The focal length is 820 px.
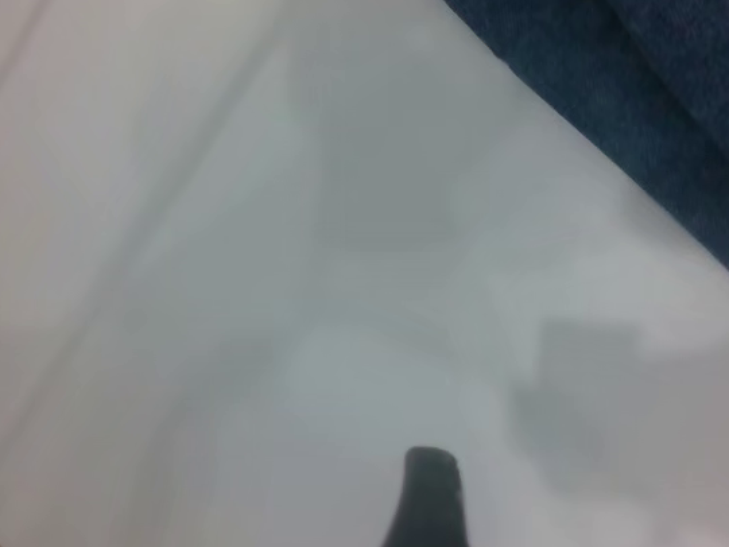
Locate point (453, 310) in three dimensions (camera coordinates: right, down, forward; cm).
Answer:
(3.2, 1.3, 29.5)

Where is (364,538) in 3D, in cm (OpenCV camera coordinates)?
(0.0, 9.9, 30.7)

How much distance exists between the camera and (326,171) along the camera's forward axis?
306 millimetres

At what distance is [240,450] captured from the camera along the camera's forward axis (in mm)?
320

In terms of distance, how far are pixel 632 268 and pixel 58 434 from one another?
0.781ft

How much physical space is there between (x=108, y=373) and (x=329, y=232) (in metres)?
0.112

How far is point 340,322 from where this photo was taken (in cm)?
30.7

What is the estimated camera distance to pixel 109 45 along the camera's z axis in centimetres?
32.9

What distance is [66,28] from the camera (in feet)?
1.097

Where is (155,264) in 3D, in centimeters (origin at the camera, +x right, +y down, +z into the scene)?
(-8.3, -0.3, 32.7)

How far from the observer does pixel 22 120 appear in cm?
34.2

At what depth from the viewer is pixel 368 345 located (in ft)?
0.998

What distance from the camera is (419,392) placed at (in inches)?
11.79

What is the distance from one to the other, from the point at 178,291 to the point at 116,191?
48 mm

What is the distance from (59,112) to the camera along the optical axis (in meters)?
0.337

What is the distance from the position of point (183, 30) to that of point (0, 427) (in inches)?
7.28

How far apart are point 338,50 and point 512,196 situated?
8.3 cm

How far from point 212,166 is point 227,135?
0.013 metres
